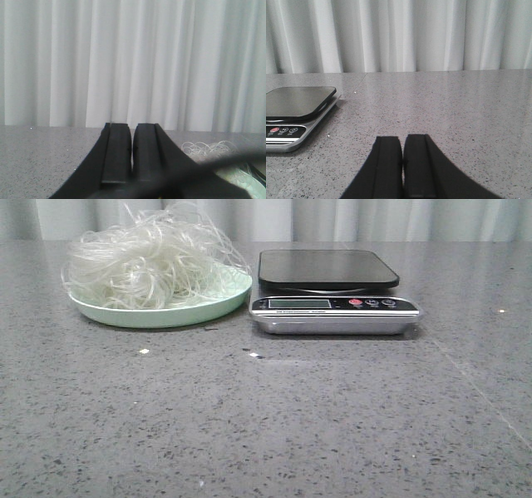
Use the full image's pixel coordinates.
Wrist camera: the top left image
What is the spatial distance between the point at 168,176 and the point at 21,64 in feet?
2.451

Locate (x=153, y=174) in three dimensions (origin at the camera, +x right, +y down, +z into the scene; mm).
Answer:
(7, 32, 77)

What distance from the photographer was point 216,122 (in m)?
0.801

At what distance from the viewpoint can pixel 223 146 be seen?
642mm

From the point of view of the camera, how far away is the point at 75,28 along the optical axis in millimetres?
703

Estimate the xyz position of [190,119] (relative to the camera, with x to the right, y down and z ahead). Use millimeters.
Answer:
(222, 115, 787)

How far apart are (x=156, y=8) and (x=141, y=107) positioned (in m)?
0.353

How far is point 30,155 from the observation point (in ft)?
1.747

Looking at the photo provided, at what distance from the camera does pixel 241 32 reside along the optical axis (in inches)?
29.22

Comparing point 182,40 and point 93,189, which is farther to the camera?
point 182,40

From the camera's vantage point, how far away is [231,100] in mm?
782

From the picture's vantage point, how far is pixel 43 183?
16.37 inches

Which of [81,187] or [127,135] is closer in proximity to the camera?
[81,187]

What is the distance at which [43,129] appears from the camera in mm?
720

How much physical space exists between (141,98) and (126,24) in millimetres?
266

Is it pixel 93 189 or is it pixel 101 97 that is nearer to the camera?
pixel 93 189

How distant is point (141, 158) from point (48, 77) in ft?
2.288

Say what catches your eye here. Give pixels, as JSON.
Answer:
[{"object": "blurred dark cable", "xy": [232, 159]}]
